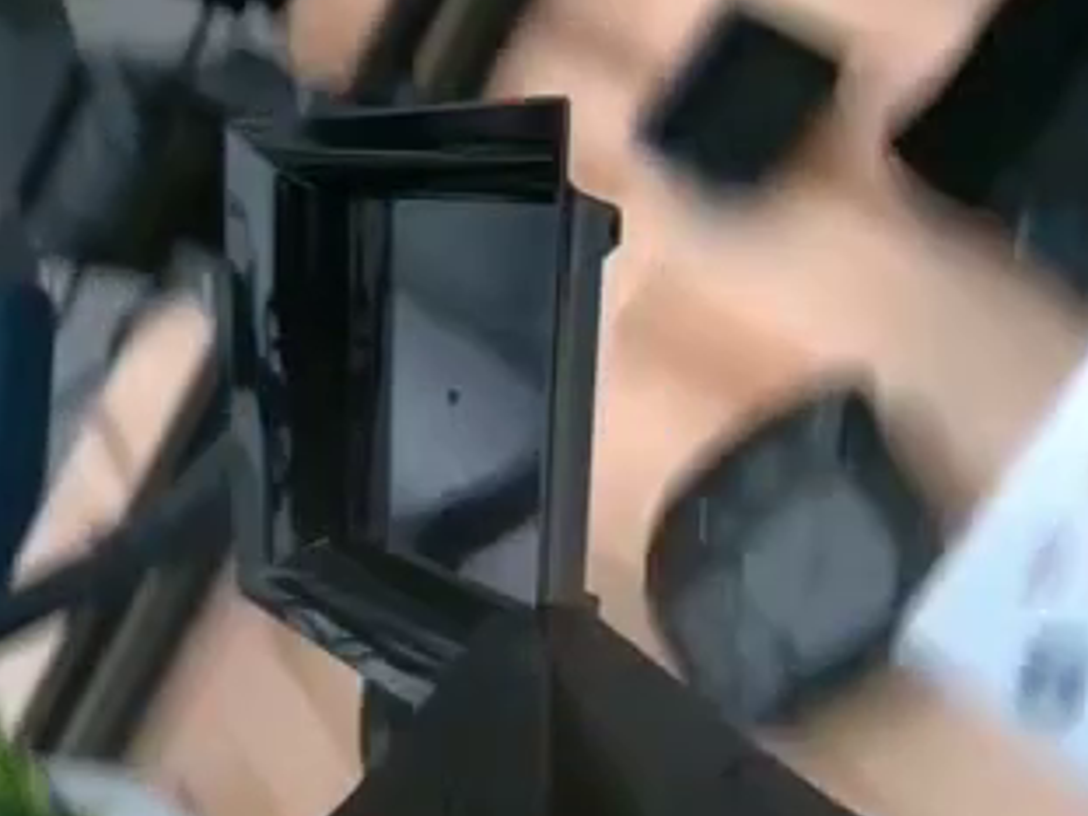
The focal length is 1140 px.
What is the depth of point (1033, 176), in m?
0.30
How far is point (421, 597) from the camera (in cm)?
13.7
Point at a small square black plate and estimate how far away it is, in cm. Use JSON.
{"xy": [746, 92], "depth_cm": 37.7}
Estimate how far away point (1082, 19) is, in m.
0.29
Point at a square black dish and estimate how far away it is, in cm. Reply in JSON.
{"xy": [1065, 138], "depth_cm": 29.6}
